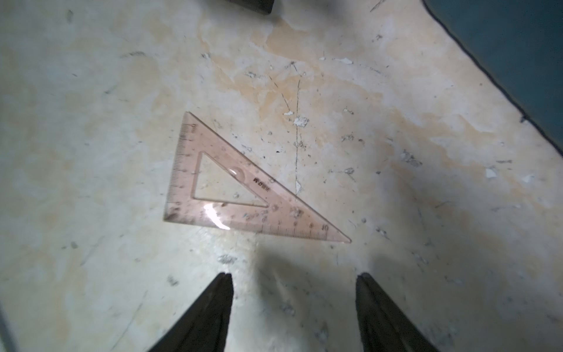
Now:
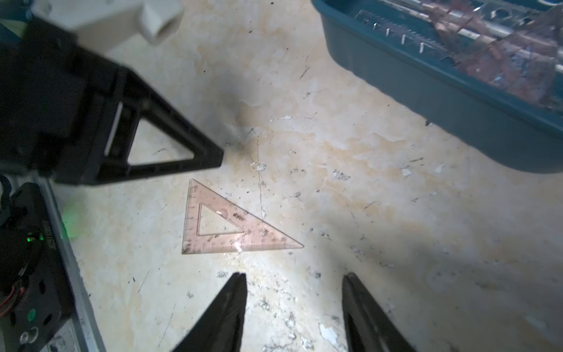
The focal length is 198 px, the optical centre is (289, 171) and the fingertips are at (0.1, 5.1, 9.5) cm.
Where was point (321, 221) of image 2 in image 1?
[378, 213]
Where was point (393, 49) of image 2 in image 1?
out of view
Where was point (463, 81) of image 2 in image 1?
out of view
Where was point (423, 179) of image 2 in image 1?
[508, 187]
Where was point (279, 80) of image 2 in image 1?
[340, 4]
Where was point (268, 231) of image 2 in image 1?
[303, 211]
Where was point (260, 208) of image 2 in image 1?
[294, 178]
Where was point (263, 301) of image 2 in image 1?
[286, 304]
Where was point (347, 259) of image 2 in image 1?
[406, 266]
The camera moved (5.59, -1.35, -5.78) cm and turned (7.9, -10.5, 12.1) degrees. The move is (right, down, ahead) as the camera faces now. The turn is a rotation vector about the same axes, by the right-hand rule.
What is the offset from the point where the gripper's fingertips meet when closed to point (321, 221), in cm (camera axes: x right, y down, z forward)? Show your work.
Match in image 1: (378, 213)
Lens distortion: small
Without the rotation = (378, 213) rotated by (-7.9, 10.5, -12.1) degrees = (442, 222)
Shift in x = 442 - 321 = 121 px
Pixels from centre = 442 - 289 = 153 px
Depth = (focal length * move right - pixels from centre * move ahead) / shift = (198 * 5.59 - 153 * (-5.78)) / 121 = (1106.82 - (-884.34)) / 121 = 1991.16 / 121 = 16.5 cm
Right of the camera ~ 2.7 cm
Down from the camera ~ 3.9 cm
Offset = (right, down, depth) - fingertips = (2.7, 3.9, 16.5) - (0.1, 5.1, 9.5) = (2.6, -1.2, 7.0) cm
Between the fingers? no
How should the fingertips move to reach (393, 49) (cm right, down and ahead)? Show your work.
Match in image 1: out of view, so can't triangulate
Depth ~ 13.6 cm
Right of the camera ~ 7.1 cm
Down from the camera ~ -7.8 cm
Offset = (right, down, depth) - fingertips = (7.1, -7.8, 13.6) - (0.1, 5.1, 9.5) = (7.0, -12.9, 4.1) cm
Between the fingers? no
